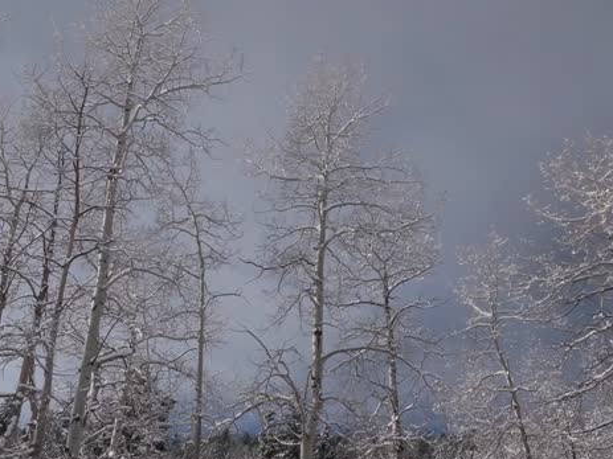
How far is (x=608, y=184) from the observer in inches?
537

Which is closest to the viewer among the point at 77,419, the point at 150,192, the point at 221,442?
the point at 77,419

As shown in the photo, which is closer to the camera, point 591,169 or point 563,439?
point 591,169

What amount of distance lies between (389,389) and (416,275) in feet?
9.38

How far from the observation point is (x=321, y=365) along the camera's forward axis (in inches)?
430

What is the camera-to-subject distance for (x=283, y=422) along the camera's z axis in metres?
11.0

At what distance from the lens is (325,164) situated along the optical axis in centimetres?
1235

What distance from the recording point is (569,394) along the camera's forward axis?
1239cm

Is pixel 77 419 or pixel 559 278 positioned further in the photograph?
pixel 559 278

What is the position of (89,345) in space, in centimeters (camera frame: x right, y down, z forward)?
(-308, 164, 872)

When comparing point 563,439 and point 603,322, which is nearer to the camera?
point 603,322

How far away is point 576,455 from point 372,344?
1174 cm

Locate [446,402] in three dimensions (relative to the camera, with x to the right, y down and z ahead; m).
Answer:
(2.85, 3.50, 12.46)

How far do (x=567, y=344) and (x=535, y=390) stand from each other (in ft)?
6.20

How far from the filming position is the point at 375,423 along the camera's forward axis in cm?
1155

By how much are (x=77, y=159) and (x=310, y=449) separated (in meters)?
5.97

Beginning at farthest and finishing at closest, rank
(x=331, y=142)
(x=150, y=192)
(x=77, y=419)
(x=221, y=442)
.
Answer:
1. (x=221, y=442)
2. (x=331, y=142)
3. (x=150, y=192)
4. (x=77, y=419)

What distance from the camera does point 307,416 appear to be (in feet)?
33.6

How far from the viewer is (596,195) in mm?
13434

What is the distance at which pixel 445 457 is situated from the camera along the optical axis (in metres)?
15.9

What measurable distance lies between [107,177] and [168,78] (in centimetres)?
215

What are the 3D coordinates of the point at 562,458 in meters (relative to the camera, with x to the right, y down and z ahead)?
(9.10, 8.12, 21.94)

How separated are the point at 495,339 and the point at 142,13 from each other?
13299mm
